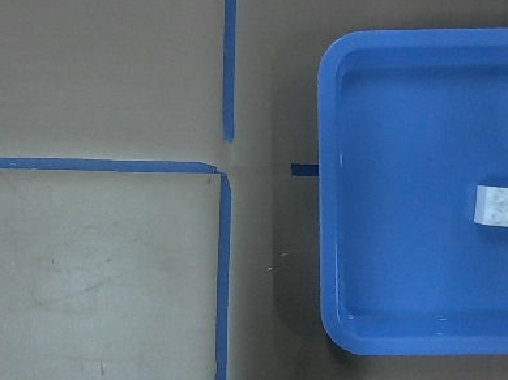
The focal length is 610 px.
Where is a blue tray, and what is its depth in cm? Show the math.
Location: (435, 112)
Edges: (465, 30), (469, 353)
Size in pixels = √((469 − 465)² + (353 − 30)²) = 323 px
Actual size ≈ 26.5 cm
Distance = focal length × actual size ÷ size in pixels = 610 × 26.5 ÷ 323 = 50.0 cm
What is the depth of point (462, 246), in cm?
52.8
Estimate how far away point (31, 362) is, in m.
0.544
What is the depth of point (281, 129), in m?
0.532
